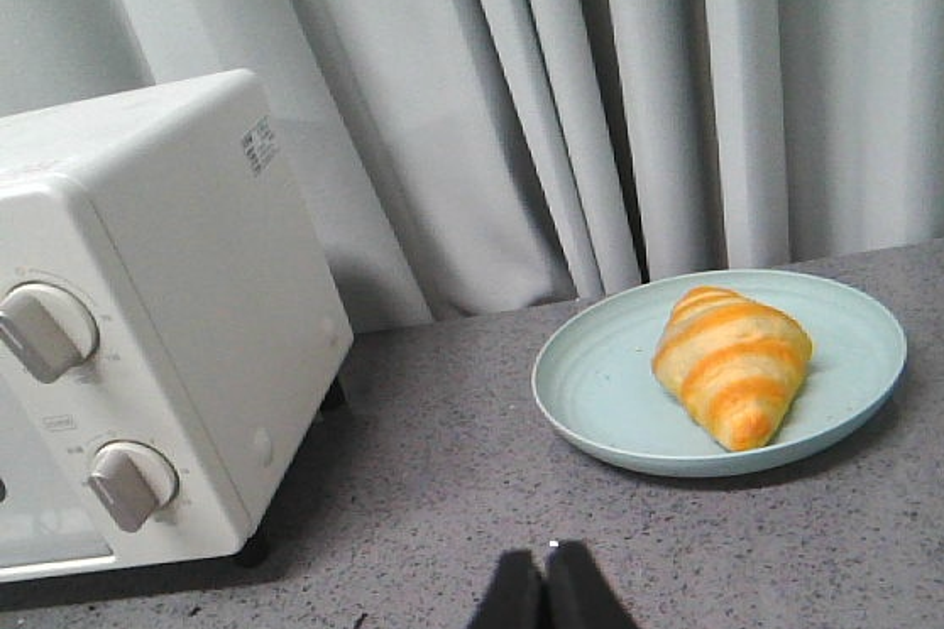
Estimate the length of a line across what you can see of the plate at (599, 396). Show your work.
Physical size ≈ 19.3 cm
Edge pixels: (533, 385), (903, 362)
Size in pixels = √((903 − 533)² + (385 − 362)²) = 371 px
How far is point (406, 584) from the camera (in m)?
0.385
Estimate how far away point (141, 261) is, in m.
0.332
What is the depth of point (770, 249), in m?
0.583
